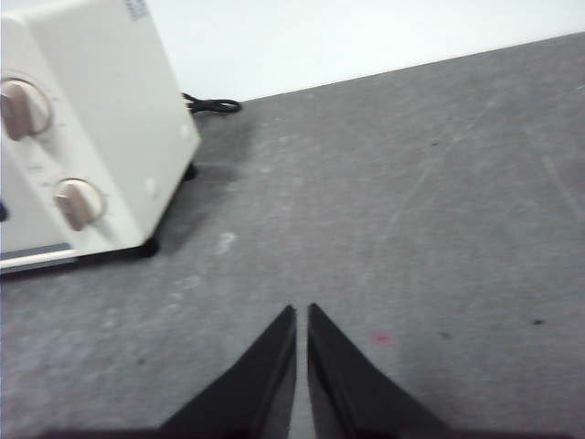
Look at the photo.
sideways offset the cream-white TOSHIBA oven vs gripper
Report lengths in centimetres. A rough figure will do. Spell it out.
left by fourteen centimetres
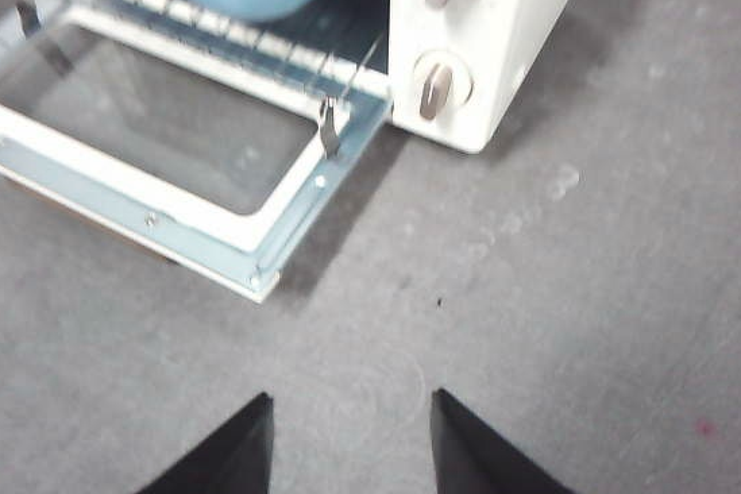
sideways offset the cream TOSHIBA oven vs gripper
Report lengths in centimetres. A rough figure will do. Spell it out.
left by twelve centimetres
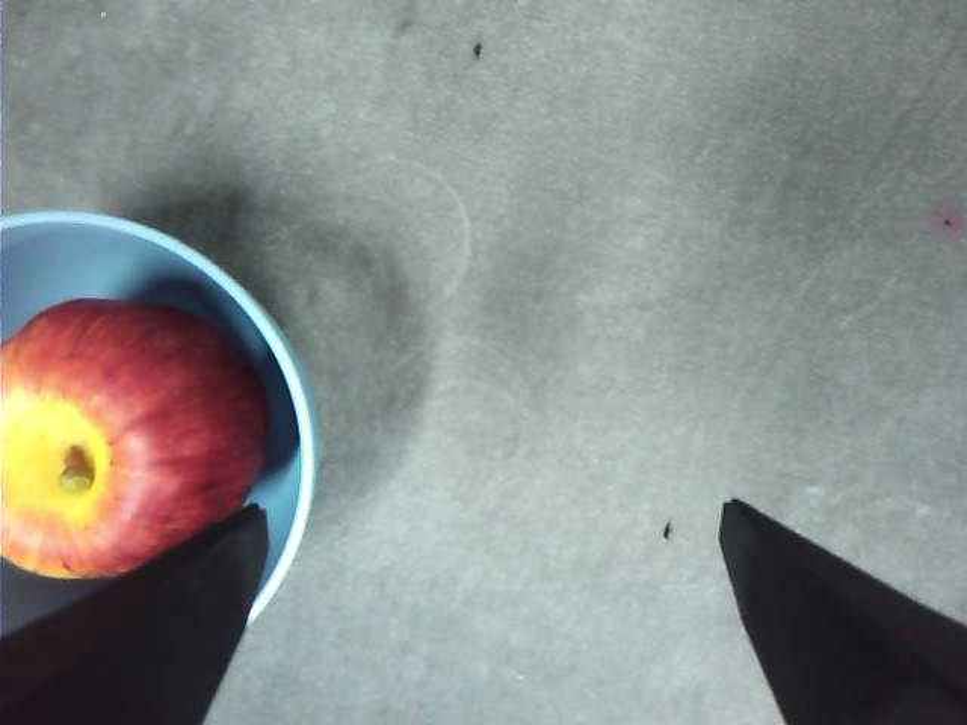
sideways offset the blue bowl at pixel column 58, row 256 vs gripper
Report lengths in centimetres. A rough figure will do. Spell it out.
left by twelve centimetres
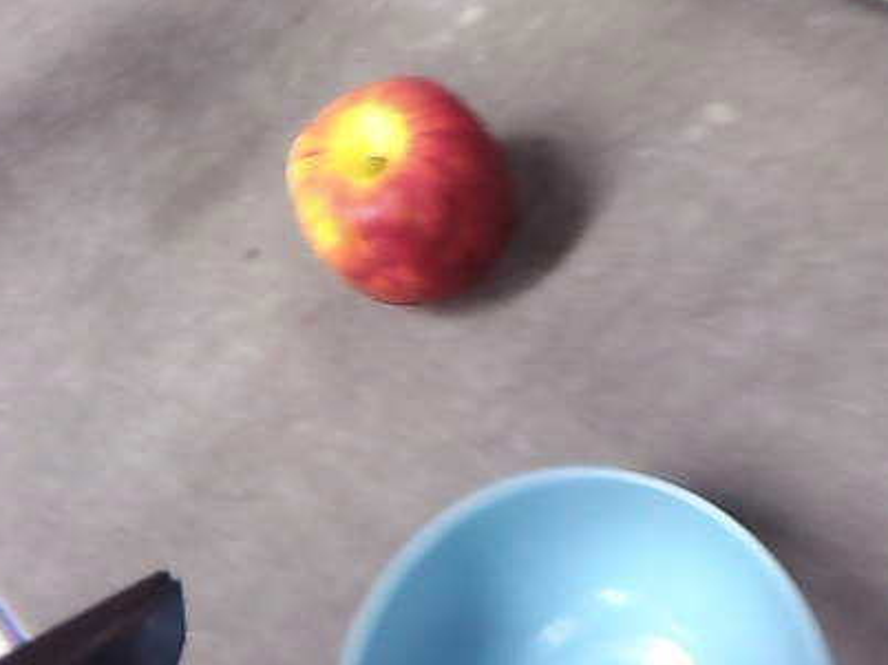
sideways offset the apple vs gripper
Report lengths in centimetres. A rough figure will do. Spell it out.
left by five centimetres
